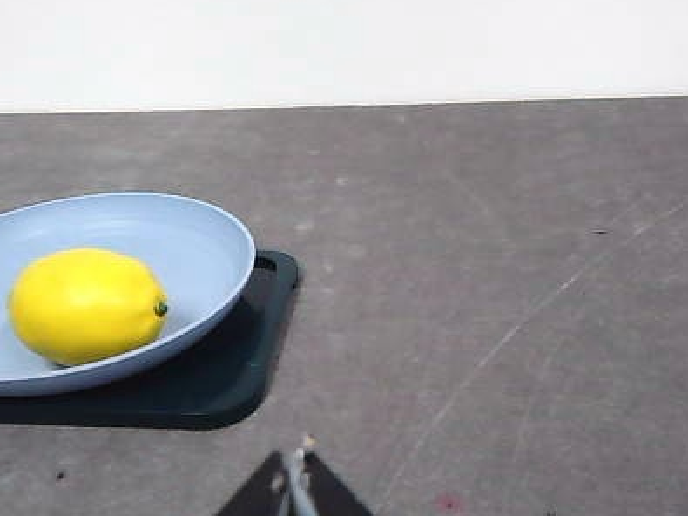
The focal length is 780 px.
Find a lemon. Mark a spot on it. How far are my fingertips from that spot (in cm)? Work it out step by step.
Where the fingertips would meet: at (298, 509), depth ≈ 12.3 cm
Lemon: at (82, 304), depth ≈ 35.0 cm
Ahead = object depth − fingertip depth = 35.0 − 12.3 = 22.7 cm
Right of the fingertips ≈ -9.5 cm
Down from the fingertips ≈ -3.7 cm
Total distance = √(ahead² + right² + down²) = √(22.7² + (-9.5)² + (-3.7)²) = 24.9 cm
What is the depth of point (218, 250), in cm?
45.0
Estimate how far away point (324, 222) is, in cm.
52.8
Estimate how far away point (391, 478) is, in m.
0.313
